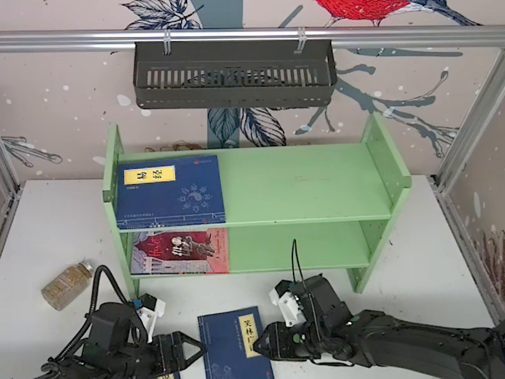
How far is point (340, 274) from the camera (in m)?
1.03
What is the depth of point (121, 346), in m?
0.73
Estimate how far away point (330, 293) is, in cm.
73.8
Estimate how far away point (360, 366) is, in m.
0.67
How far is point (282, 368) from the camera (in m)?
0.90
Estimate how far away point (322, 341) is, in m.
0.71
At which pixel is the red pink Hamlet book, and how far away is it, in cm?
(165, 251), 92.5 cm
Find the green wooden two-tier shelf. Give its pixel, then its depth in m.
(282, 215), 0.790 m
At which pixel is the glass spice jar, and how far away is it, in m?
(58, 292), 0.959 m
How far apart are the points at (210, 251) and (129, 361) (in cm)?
27.9
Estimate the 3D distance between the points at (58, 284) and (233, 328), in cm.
38.3
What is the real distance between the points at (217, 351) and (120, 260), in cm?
27.0
